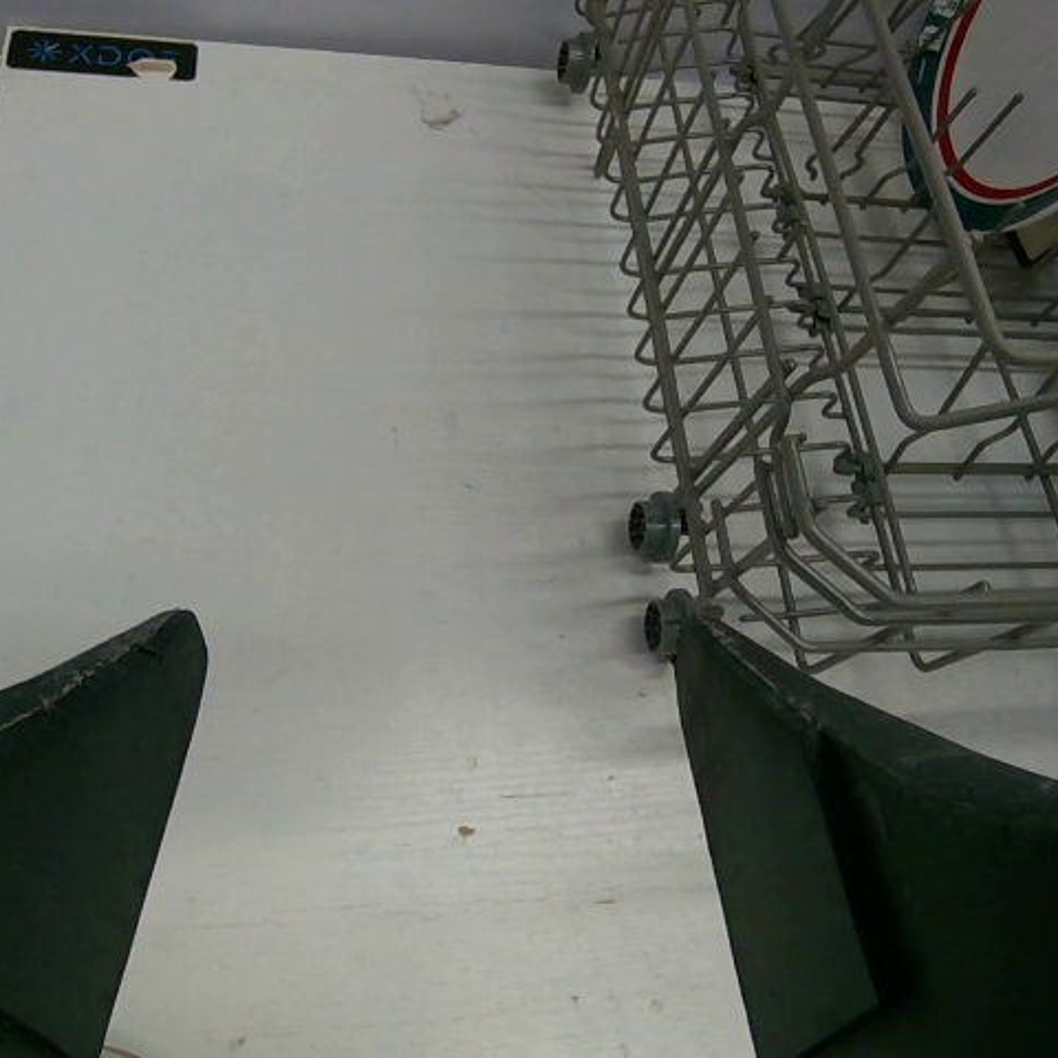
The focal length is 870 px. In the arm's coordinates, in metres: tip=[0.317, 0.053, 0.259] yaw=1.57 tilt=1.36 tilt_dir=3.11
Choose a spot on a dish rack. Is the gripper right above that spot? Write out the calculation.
Dish rack: pixel (911, 479)
Where the gripper would land: (364, 835)
Offset right in the image ≈ 0.291 m
Offset up in the image ≈ 0.196 m
Image right, in the arm's axes = (cos(yaw), sin(yaw)) = (cos(1.57), sin(1.57)) = (0.001, 1.000)
Image up, in the arm's axes = (-sin(yaw), cos(yaw)) = (-1.000, 0.001)
Move = offset right × image right + offset up × image up = 0.291 × (0.001, 1.000) + 0.196 × (-1.000, 0.001) = (-0.196, 0.291) m
New position = tip + move = (0.317, 0.053) + (-0.196, 0.291) = (0.121, 0.344) m
Length of the move = √((-0.196)² + 0.291²) = 0.351 m
Lined up (within 0.02 m)? 0.351 ≥ 0.02, so no
